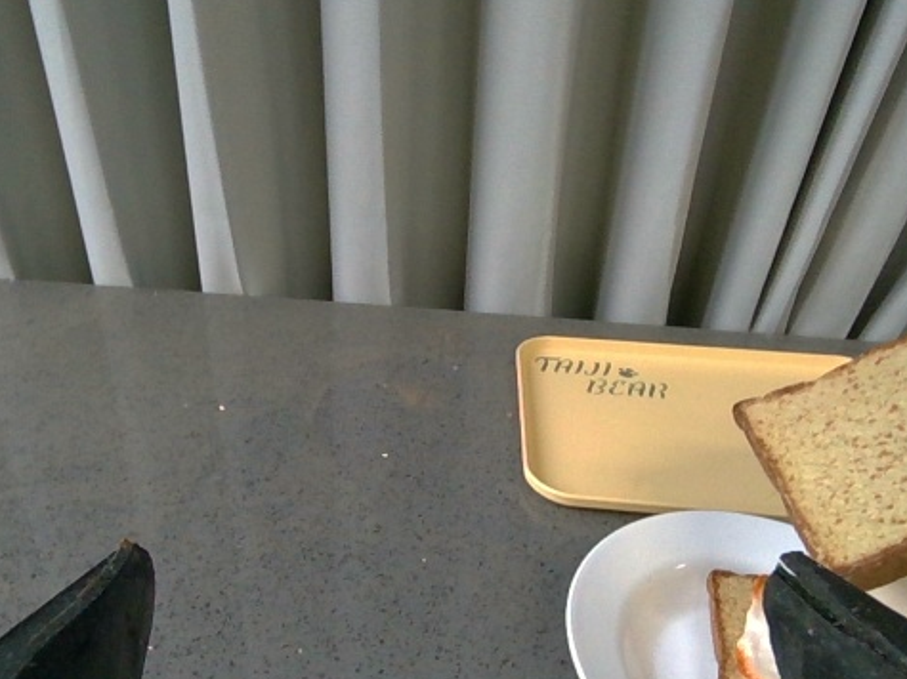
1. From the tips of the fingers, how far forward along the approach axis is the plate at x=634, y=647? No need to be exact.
approximately 0.19 m
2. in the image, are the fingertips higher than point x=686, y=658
yes
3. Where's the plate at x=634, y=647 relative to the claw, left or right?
right
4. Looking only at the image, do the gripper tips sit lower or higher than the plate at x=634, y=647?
higher
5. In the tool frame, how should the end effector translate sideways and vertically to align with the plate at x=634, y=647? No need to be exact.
0.12 m right, 0.22 m down
